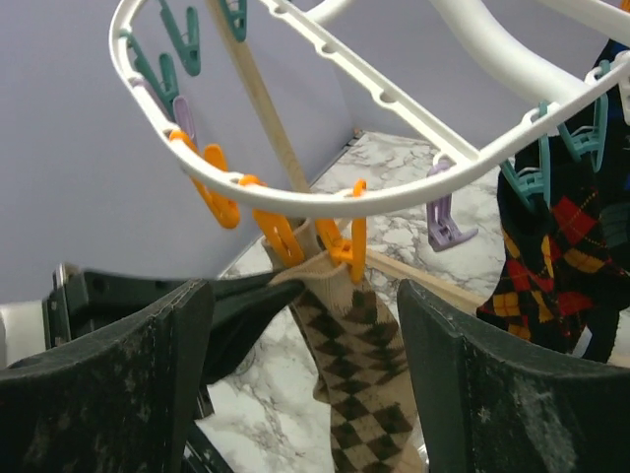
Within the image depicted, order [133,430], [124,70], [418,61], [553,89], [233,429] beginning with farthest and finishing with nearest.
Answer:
[418,61], [233,429], [124,70], [553,89], [133,430]

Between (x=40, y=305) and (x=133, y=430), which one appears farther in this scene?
(x=40, y=305)

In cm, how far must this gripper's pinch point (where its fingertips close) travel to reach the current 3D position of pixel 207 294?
3.6

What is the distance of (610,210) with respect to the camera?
390mm

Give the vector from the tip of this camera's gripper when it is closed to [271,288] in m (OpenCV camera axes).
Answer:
(-0.022, 0.010, 0.084)

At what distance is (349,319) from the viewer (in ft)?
0.86

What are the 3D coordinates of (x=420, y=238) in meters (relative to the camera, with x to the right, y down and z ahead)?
(0.183, -0.001, 0.688)

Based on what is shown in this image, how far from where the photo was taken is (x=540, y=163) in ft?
0.80

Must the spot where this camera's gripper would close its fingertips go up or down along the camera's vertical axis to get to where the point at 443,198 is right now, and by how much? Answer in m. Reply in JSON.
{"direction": "up", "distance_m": 0.042}

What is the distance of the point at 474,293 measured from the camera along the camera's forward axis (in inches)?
23.10

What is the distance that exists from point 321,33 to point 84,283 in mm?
217

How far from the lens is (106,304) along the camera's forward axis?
18.2 cm

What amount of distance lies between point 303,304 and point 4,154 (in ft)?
1.67

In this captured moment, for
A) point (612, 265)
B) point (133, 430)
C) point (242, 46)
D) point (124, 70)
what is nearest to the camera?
point (133, 430)

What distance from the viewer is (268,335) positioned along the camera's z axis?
2.161 ft

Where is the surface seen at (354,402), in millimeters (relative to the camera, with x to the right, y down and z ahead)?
(31, 139, 327)

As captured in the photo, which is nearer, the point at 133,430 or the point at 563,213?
the point at 133,430

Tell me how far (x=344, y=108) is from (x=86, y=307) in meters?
0.87

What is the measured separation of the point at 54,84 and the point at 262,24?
0.38 m

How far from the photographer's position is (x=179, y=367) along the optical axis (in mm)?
114

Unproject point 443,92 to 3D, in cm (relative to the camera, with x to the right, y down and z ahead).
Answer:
(24.7, -28.9, 75.5)

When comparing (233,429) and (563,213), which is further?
(233,429)

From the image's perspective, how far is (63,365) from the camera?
7.0 cm

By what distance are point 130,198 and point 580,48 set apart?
73.4cm

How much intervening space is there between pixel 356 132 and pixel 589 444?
3.299 feet

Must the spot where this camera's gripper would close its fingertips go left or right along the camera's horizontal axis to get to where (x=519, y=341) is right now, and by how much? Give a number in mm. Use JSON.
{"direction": "right", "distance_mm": 51}

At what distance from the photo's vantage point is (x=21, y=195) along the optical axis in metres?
0.54
